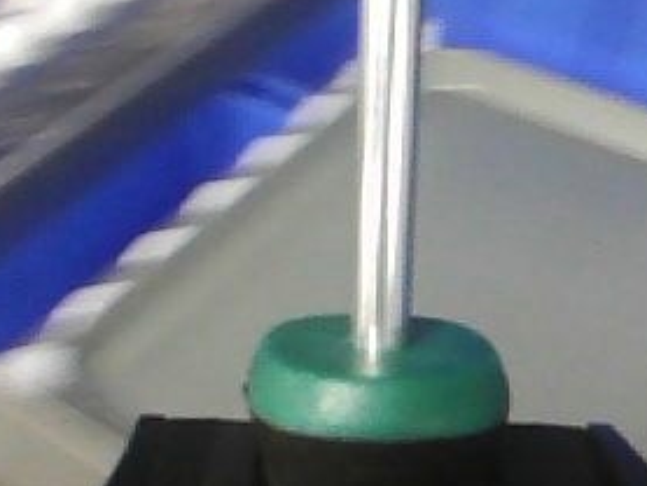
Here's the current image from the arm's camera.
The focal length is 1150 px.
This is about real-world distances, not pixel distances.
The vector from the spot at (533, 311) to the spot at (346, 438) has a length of 13 inches.
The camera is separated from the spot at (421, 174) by 18 inches.
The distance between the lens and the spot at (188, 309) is 16 inches.
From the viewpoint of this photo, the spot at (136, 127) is 20 inches away.
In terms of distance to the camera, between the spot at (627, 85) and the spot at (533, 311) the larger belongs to the spot at (627, 85).
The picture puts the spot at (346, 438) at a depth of 4 inches.
